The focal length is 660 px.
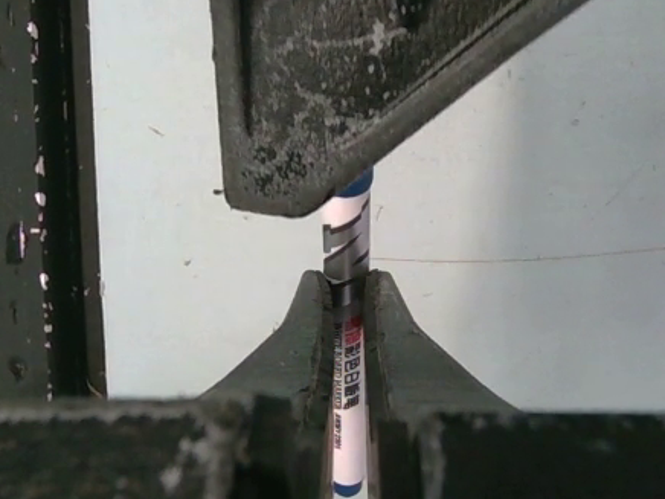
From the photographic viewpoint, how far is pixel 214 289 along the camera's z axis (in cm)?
27.1

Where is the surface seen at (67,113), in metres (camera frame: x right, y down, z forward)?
(-0.107, -0.055, 0.266)

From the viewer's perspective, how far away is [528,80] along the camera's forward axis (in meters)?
0.26

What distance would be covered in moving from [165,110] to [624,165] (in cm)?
18.6

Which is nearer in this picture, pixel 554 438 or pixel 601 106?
pixel 554 438

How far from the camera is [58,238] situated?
0.27 metres

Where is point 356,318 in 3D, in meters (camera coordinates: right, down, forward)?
(0.005, 0.015, 0.143)

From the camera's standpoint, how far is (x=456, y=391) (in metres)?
0.08

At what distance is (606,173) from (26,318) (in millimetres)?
242

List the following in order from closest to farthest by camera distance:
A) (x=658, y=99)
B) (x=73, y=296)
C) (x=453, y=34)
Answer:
(x=453, y=34), (x=658, y=99), (x=73, y=296)

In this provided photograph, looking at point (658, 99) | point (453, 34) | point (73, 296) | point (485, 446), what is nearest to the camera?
point (485, 446)

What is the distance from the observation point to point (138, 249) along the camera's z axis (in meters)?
0.27

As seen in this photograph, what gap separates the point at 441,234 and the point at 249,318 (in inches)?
3.36

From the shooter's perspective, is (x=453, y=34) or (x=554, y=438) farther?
(x=453, y=34)

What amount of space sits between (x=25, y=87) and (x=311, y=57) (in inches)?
8.72

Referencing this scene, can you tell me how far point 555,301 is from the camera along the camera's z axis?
26.6 centimetres

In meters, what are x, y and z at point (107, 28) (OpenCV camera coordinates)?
(-0.090, -0.088, 0.259)

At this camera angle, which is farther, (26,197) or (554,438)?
(26,197)

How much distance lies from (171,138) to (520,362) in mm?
169

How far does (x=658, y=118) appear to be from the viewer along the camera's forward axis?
0.26 metres

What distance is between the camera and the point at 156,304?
27.3 centimetres

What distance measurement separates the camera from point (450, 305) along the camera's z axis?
26.8cm

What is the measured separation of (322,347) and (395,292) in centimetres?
2.8
